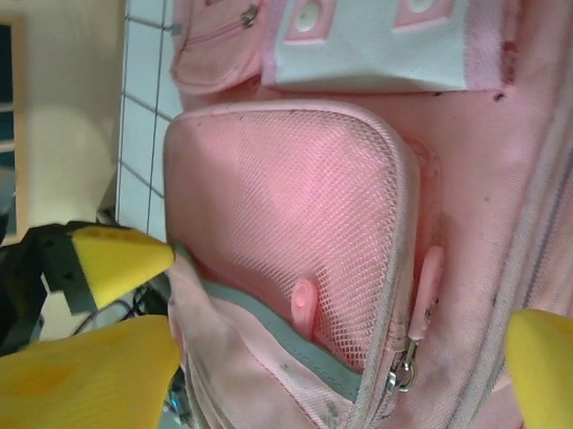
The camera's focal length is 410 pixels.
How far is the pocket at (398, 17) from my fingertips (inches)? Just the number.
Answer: 4.6
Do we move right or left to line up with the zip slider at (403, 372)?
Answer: right
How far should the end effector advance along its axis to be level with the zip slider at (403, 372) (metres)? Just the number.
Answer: 0.034
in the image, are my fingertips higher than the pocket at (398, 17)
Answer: no
